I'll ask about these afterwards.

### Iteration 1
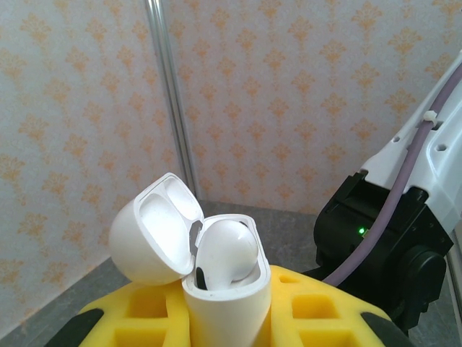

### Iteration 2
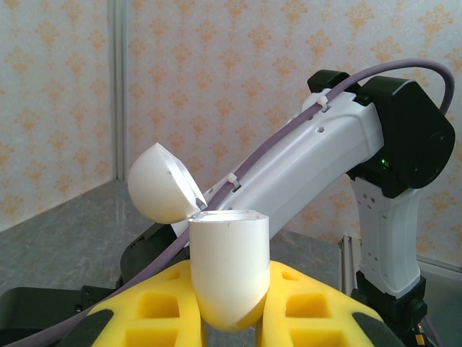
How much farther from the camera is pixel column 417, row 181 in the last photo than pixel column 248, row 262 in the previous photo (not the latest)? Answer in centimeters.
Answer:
18.4 cm.
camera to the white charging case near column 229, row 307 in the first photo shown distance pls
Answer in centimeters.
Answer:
Roughly 5.7 cm.
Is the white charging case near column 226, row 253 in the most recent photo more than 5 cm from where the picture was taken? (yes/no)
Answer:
Yes.
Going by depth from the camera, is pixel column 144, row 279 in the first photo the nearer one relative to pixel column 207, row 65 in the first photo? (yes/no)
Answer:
Yes.
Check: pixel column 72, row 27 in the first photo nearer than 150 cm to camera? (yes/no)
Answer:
Yes.
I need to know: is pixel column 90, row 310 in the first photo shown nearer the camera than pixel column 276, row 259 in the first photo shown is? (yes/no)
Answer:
Yes.
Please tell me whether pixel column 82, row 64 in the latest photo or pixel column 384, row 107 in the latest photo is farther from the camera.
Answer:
Pixel column 82, row 64 in the latest photo.
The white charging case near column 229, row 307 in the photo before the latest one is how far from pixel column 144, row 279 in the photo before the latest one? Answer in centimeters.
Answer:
Roughly 1.9 cm.
